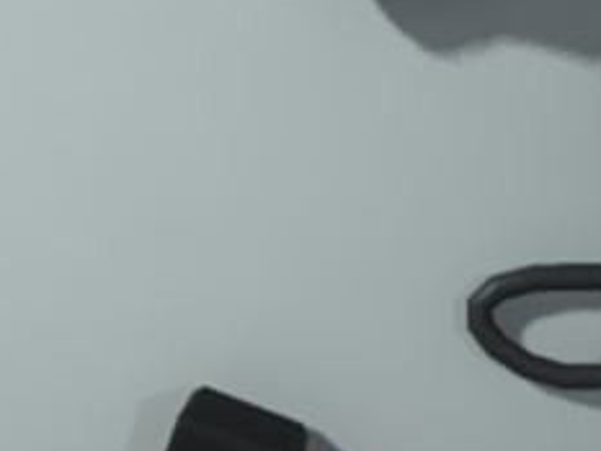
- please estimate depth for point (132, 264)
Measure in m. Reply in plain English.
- From the lens, point (132, 264) is about 0.185 m away.
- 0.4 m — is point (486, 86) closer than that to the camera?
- yes
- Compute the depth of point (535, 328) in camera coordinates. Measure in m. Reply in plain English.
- In camera coordinates, point (535, 328) has a depth of 0.178 m.
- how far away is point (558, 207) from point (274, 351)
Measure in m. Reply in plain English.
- Taking depth into account, point (274, 351) and point (558, 207) are 0.065 m apart.
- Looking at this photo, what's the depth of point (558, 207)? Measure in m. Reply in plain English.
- Point (558, 207) sits 0.174 m from the camera.
